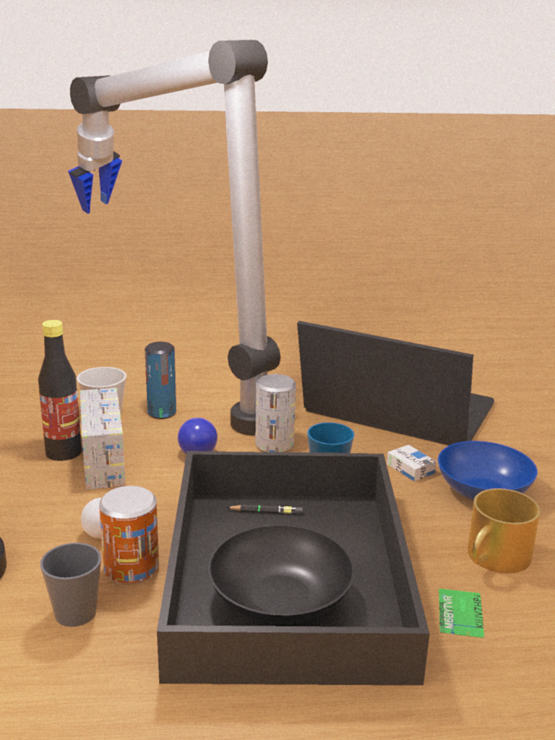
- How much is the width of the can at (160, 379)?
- 0.05 meters or so.
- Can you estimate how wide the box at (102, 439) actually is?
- I'd say 0.06 meters.
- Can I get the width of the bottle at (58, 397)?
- Around 0.06 meters across.
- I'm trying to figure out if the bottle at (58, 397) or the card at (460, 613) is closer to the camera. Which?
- Looks like the card.
